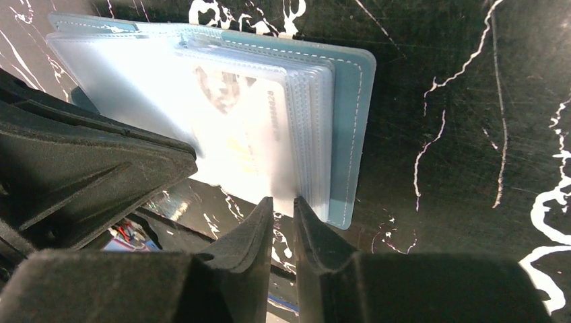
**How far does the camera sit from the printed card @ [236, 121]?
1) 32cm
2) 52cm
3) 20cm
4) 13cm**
4

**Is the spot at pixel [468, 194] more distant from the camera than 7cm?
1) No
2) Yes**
2

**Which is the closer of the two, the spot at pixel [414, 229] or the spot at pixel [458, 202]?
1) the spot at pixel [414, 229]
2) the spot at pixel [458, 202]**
2

